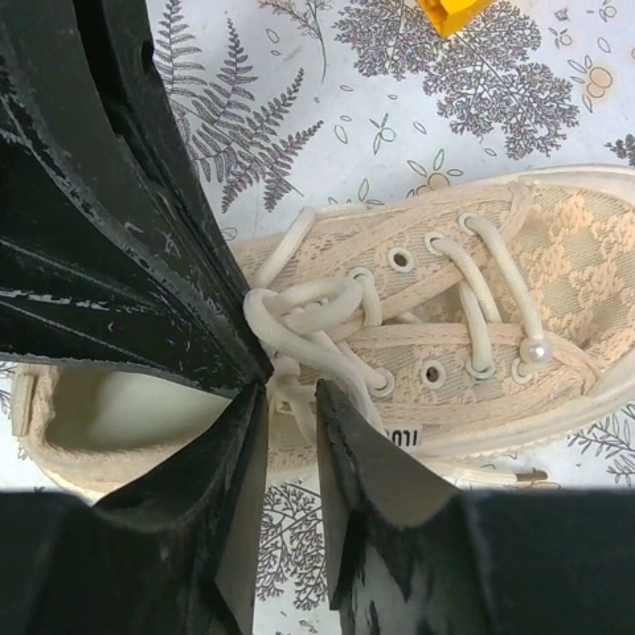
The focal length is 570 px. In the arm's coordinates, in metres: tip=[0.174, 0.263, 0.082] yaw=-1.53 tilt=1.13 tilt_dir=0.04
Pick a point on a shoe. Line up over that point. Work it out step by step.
Shoe: at (500, 300)
Spot straight below the gripper: (290, 396)
Error right in the image ≈ 0.067 m
Error up in the image ≈ 0.033 m
Image right, in the arm's axes = (cos(yaw), sin(yaw)) = (cos(-1.53), sin(-1.53)) = (0.041, -0.999)
Image up, in the arm's axes = (-sin(yaw), cos(yaw)) = (0.999, 0.041)
Move = error right × image right + error up × image up = 0.067 × (0.041, -0.999) + 0.033 × (0.999, 0.041) = (0.036, -0.066) m
New position = tip + move = (0.174, 0.263) + (0.036, -0.066) = (0.210, 0.197) m
Distance to move = √(0.036² + (-0.066)²) = 0.075 m
Lined up before the move (within 0.02 m)? 0.075 ≥ 0.02, so no
